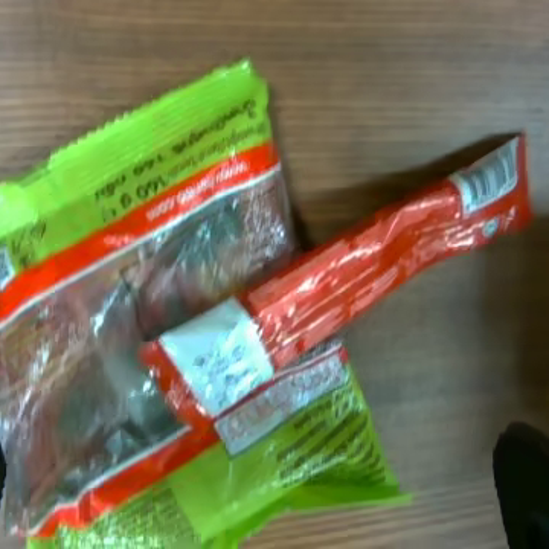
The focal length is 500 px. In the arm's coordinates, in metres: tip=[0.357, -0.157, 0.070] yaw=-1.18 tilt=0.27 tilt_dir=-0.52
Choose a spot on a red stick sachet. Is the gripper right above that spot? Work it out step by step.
Red stick sachet: at (214, 357)
Going straight down, the gripper lands at: (210, 341)
Gap right in the picture: about 0.001 m
Gap up in the picture: about -0.005 m
Picture right, in the arm's axes = (cos(yaw), sin(yaw)) = (cos(-1.18), sin(-1.18)) = (0.381, -0.925)
Picture up, in the arm's axes = (-sin(yaw), cos(yaw)) = (0.925, 0.381)
Move = gap right * picture right + gap up * picture up = 0.001 * (0.381, -0.925) + (-0.005) * (0.925, 0.381) = (-0.004, -0.003) m
Goal = tip + move = (0.357, -0.157) + (-0.004, -0.003) = (0.353, -0.160) m
Distance to move = sqrt((-0.004)^2 + (-0.003)^2) = 0.005 m
Lined up (within 0.02 m)? 0.005 < 0.02, so yes
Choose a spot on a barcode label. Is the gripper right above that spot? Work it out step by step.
Barcode label: at (485, 182)
Going straight down, the gripper lands at: (210, 341)
Gap right in the picture: about 0.091 m
Gap up in the picture: about 0.043 m
Picture right, in the arm's axes = (cos(yaw), sin(yaw)) = (cos(-1.18), sin(-1.18)) = (0.381, -0.925)
Picture up, in the arm's axes = (-sin(yaw), cos(yaw)) = (0.925, 0.381)
Move = gap right * picture right + gap up * picture up = 0.091 * (0.381, -0.925) + 0.043 * (0.925, 0.381) = (0.074, -0.068) m
Goal = tip + move = (0.357, -0.157) + (0.074, -0.068) = (0.431, -0.225) m
Distance to move = sqrt(0.074^2 + (-0.068)^2) = 0.100 m
Lined up (within 0.02 m)? 0.100 >= 0.02, so no
